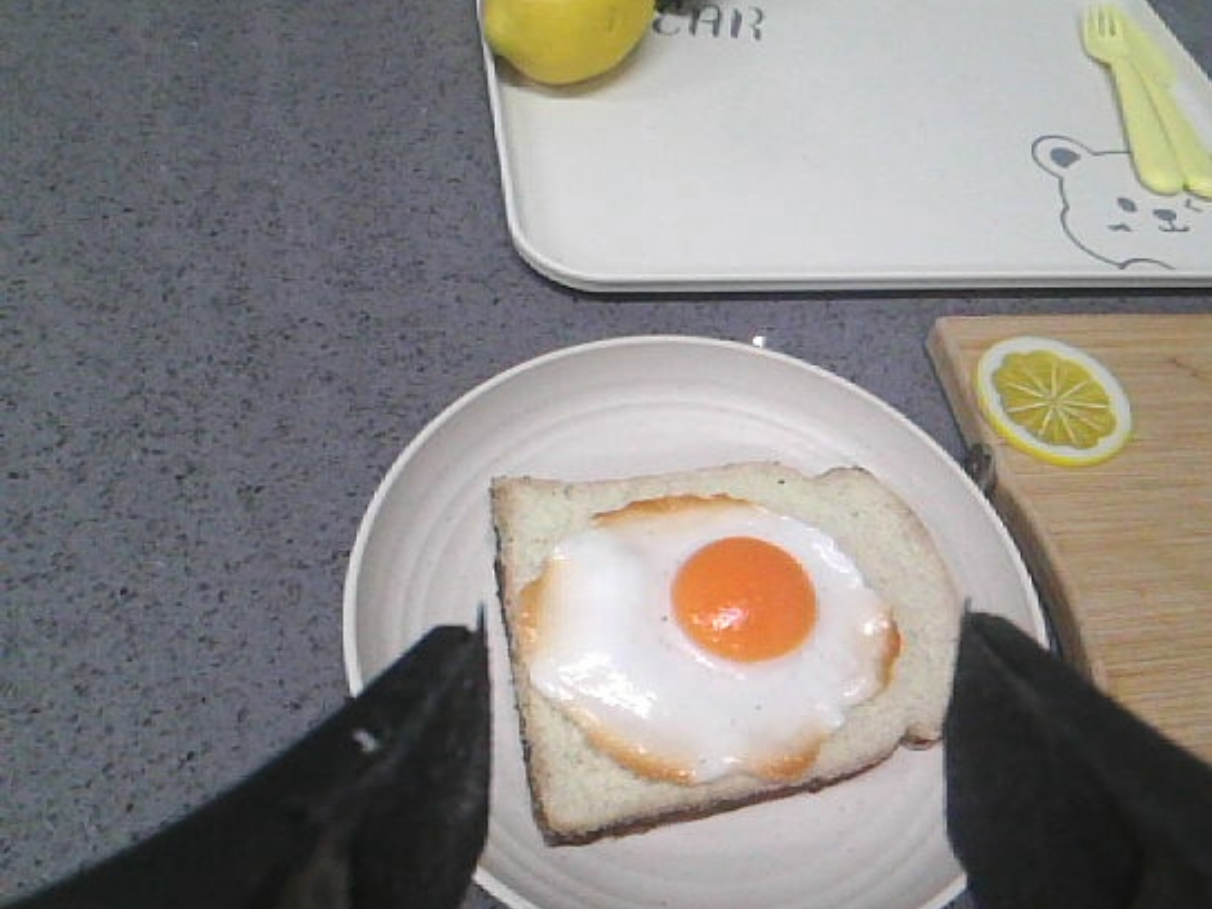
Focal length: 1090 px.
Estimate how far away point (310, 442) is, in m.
0.347
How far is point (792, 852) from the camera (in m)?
0.292
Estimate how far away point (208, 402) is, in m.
0.349
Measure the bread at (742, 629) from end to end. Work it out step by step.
Real size ≈ 13.5 cm
Edge pixels: (510, 665), (959, 597)
Size in pixels = sqrt((959 - 510)^2 + (665 - 597)^2) = 454 px
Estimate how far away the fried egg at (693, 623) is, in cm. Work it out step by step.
Real size ≈ 8.8 cm
Edge pixels: (588, 527), (821, 741)
Size in pixels = sqrt((821 - 588)^2 + (741 - 527)^2) = 316 px
Depth = focal length * real size / size in pixels = 1090 * 8.8 / 316 = 30.4 cm
